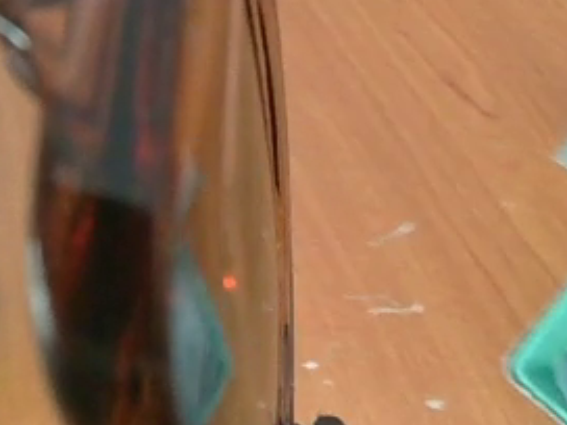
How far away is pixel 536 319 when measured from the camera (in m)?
0.278

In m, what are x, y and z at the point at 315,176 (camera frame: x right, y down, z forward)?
(0.014, -0.016, 0.351)

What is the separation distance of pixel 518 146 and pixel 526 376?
8.8 centimetres

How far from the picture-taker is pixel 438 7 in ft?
1.124

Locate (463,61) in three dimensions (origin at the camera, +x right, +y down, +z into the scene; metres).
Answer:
(0.072, -0.061, 0.327)

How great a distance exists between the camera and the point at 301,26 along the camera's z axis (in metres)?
0.386

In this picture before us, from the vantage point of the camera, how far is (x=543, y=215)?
0.944 feet

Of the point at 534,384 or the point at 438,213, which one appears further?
the point at 438,213

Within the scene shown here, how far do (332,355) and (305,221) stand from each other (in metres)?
0.059

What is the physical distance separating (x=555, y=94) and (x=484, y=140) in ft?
0.099

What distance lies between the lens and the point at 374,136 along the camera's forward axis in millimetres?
340

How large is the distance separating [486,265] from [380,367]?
0.054 m

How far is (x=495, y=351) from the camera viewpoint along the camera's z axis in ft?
0.926

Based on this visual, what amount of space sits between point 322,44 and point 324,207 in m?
0.081

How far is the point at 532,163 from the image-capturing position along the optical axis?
296mm

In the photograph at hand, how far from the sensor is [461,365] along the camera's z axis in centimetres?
28.7

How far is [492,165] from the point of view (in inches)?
12.01

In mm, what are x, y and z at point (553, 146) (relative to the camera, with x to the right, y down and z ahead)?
(96, -24, 294)

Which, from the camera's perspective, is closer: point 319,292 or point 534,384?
point 534,384
